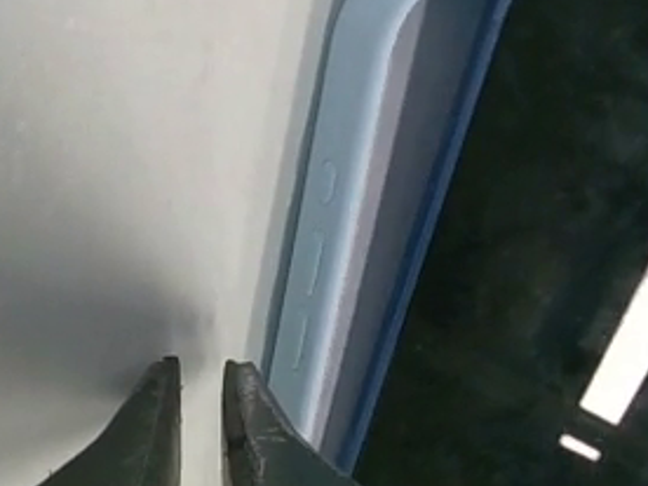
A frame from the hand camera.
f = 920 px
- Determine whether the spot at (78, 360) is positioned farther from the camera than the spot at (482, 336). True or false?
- False.
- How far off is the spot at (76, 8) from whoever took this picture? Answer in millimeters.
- 112 mm.
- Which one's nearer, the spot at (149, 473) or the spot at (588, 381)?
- The spot at (149, 473).
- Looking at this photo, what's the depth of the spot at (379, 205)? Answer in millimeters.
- 162 mm.
